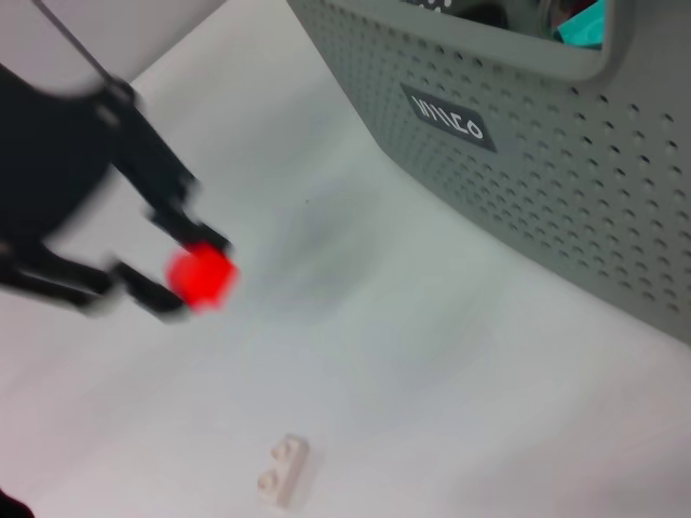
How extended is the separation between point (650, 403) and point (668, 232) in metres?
0.092

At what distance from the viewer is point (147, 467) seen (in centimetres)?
38.6

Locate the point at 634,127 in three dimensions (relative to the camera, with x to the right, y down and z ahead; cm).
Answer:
(8.0, -3.9, 18.8)

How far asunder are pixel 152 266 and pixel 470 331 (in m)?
0.276

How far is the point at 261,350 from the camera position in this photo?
397 millimetres

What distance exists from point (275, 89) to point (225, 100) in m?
0.060

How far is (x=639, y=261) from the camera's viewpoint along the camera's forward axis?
244 millimetres

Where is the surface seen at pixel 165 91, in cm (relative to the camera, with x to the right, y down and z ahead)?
(-19.2, -17.7, 67.7)

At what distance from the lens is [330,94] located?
0.525 metres

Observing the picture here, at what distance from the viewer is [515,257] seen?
0.347 meters

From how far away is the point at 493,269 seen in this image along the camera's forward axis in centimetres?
34.9

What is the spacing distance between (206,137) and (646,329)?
41.3 centimetres

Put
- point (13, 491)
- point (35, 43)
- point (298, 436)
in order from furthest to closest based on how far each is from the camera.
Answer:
point (35, 43)
point (13, 491)
point (298, 436)

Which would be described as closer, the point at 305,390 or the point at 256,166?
the point at 305,390

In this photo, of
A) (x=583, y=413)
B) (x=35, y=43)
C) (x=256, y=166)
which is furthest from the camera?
(x=35, y=43)

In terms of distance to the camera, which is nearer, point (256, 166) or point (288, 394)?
point (288, 394)

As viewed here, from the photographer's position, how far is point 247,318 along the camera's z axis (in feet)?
1.374

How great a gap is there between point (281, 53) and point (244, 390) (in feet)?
1.138

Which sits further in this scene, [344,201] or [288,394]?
[344,201]

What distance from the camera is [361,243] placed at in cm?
40.9

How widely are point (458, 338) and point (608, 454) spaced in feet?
0.301

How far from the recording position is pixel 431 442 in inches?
12.17

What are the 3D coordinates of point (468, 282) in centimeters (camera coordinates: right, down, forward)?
(6.3, 1.0, 35.2)
